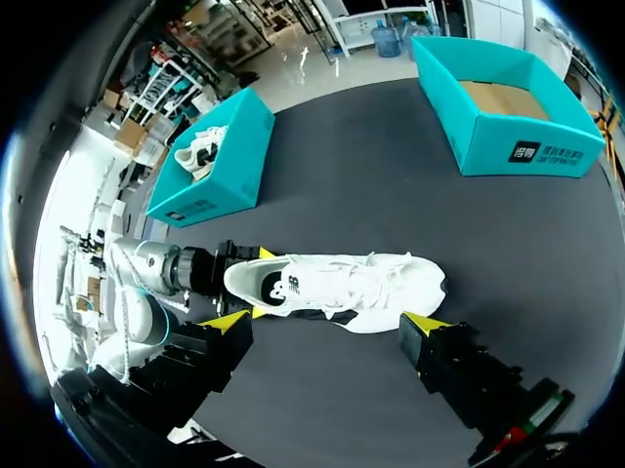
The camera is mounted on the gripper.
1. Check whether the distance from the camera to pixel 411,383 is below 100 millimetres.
no
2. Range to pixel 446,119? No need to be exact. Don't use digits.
two hundred seventy-one millimetres
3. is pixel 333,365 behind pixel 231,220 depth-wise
no
